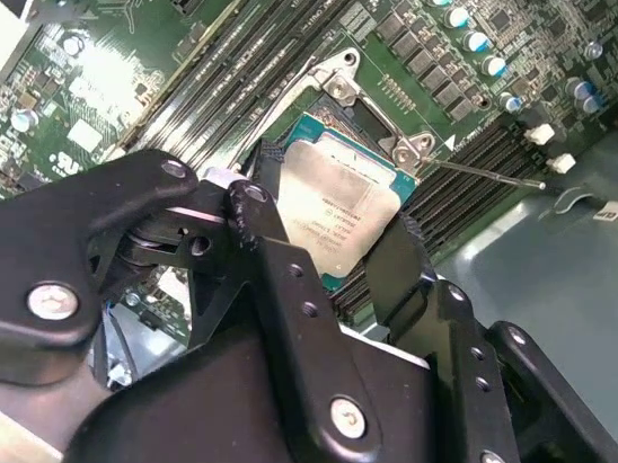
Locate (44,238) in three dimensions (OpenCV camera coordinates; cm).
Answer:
(-4.1, 0.1, 6.9)

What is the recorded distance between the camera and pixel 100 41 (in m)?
0.197

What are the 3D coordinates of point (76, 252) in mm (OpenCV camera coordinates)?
(-37, 3, 70)

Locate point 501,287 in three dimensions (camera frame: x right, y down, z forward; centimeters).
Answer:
(9.5, 2.8, 22.1)

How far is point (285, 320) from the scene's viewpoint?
0.074 metres

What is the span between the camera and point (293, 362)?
68 millimetres

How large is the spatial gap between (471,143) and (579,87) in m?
0.053

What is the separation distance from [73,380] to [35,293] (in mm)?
13

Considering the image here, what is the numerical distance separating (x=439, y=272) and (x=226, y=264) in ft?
0.576

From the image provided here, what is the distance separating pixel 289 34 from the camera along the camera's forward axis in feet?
0.647

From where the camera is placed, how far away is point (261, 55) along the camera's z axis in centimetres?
20.0

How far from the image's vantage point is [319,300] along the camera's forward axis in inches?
3.31

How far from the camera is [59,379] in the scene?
0.061 metres

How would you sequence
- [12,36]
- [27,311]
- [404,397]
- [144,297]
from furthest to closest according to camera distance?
[144,297]
[12,36]
[404,397]
[27,311]

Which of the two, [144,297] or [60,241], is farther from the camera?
[144,297]

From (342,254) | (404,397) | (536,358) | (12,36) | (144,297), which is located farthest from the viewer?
(144,297)

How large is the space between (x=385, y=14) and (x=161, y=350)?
0.817 ft

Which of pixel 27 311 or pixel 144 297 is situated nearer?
pixel 27 311

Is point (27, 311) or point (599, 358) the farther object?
point (599, 358)

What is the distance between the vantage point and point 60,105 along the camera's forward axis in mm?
210

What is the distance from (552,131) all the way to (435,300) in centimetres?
13.5

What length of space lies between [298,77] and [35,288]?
0.555 feet

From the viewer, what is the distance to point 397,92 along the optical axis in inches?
8.34
